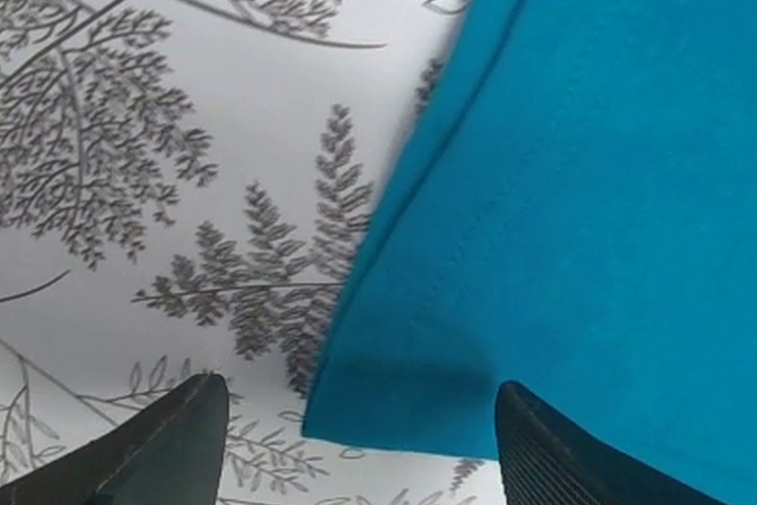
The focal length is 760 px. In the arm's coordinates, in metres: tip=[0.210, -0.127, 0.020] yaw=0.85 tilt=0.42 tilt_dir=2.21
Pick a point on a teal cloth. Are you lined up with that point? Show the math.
Teal cloth: pixel (686, 203)
Spot straight below the gripper: (350, 375)
Gap right in the image ≈ 0.063 m
Gap up in the image ≈ 0.037 m
Image right, in the arm's axes = (cos(yaw), sin(yaw)) = (cos(0.85), sin(0.85)) = (0.660, 0.751)
Image up, in the arm's axes = (-sin(yaw), cos(yaw)) = (-0.751, 0.660)
Move = gap right * image right + gap up * image up = 0.063 * (0.660, 0.751) + 0.037 * (-0.751, 0.660) = (0.014, 0.072) m
Target = tip + move = (0.210, -0.127) + (0.014, 0.072) = (0.224, -0.055) m
Length of the move = sqrt(0.014^2 + 0.072^2) = 0.073 m
Lined up (within 0.02 m)? 0.073 >= 0.02, so no
